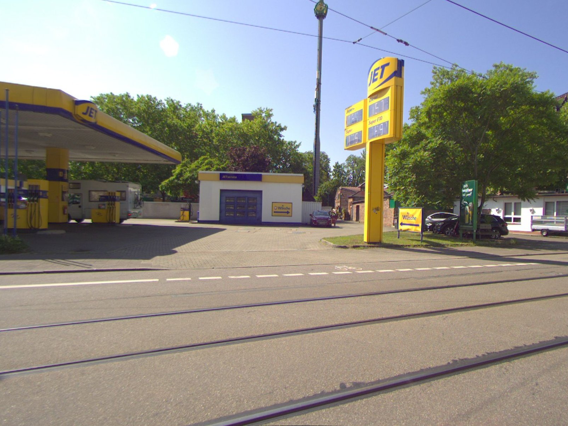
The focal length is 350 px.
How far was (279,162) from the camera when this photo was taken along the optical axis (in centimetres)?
5345

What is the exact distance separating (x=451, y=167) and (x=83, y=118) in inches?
784

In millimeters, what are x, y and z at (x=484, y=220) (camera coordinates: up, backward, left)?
(-442, -20783, -12279)

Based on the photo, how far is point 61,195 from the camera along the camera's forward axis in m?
23.2

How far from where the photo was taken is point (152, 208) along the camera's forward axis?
44.3m

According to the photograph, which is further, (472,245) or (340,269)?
(472,245)

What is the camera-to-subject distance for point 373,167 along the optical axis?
16012 millimetres

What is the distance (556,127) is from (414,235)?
1028 centimetres

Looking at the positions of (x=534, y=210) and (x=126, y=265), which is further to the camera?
(x=534, y=210)

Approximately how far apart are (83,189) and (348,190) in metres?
51.4

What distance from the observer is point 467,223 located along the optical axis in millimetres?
18539

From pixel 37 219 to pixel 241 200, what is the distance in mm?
17112

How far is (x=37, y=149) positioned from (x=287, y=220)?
1936cm

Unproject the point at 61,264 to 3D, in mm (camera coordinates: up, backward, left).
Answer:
(-1261, -9266, 5663)

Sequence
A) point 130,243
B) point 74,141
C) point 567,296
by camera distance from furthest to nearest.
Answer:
point 74,141 → point 130,243 → point 567,296

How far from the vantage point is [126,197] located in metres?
25.0

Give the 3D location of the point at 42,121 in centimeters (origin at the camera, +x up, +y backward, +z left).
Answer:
(385, -1598, 1057)

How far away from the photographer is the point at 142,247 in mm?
12757

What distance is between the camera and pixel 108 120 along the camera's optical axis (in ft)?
56.0

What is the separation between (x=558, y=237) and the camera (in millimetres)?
23653

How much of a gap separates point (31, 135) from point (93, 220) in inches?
227

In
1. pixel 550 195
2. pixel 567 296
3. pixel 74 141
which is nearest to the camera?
pixel 567 296

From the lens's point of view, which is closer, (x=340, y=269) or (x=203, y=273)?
(x=203, y=273)
